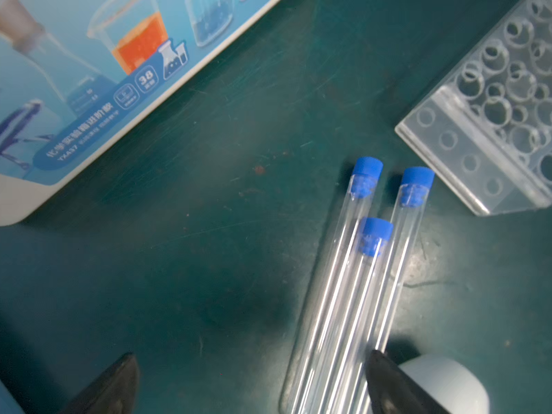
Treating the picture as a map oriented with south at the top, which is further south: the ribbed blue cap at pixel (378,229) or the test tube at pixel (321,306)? the ribbed blue cap
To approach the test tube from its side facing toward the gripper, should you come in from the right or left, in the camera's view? left
